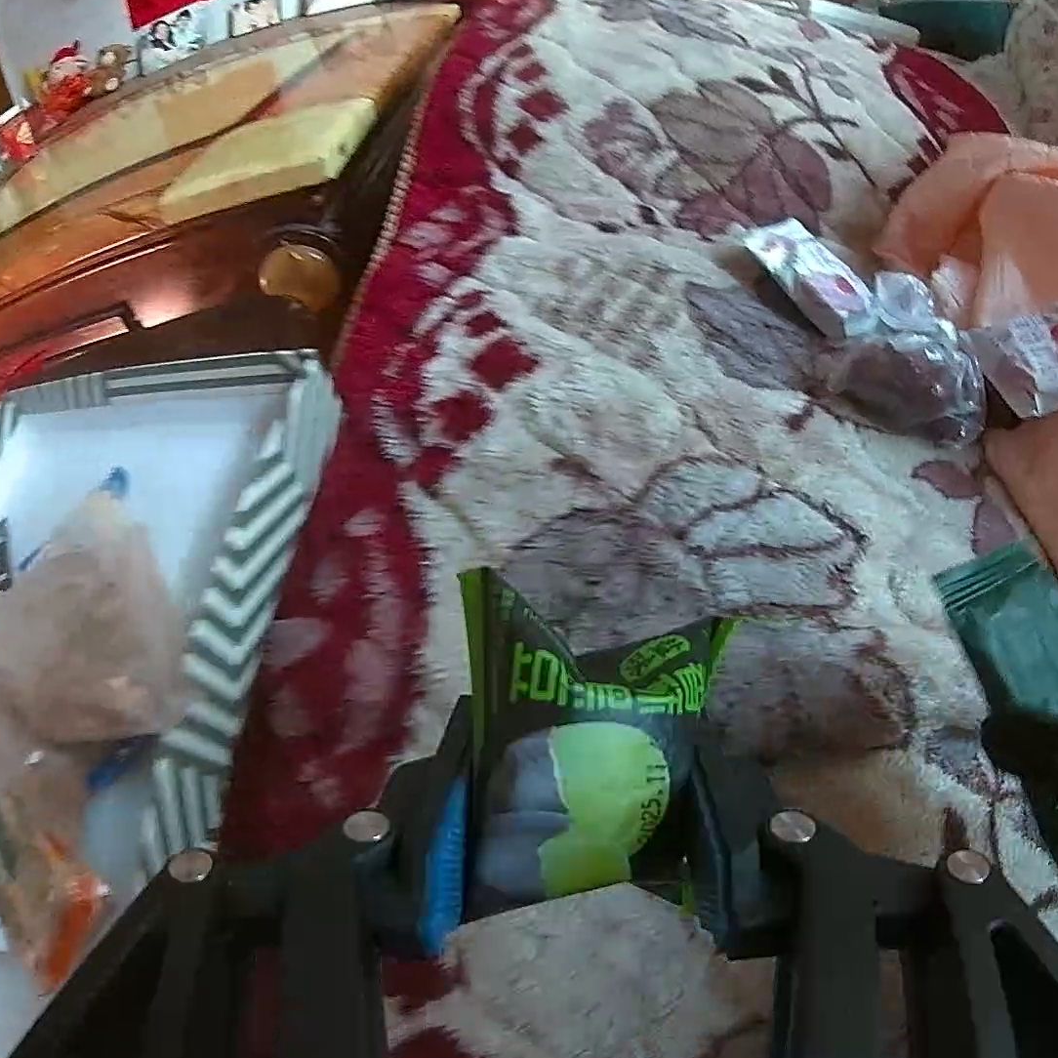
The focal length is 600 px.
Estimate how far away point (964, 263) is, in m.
0.282
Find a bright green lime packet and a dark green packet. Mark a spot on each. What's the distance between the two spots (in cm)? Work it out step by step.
Bright green lime packet: at (582, 747), depth ≈ 8.7 cm
Dark green packet: at (1026, 636), depth ≈ 12.1 cm
Gap across the image ≈ 11.5 cm
Depth gap = 12.1 − 8.7 = 3.4 cm
Straight-line distance = √(gap across the image² + depth gap²) = √(11.5² + 3.4²) = 12.0 cm
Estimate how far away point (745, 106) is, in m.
0.317
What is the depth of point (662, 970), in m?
0.142
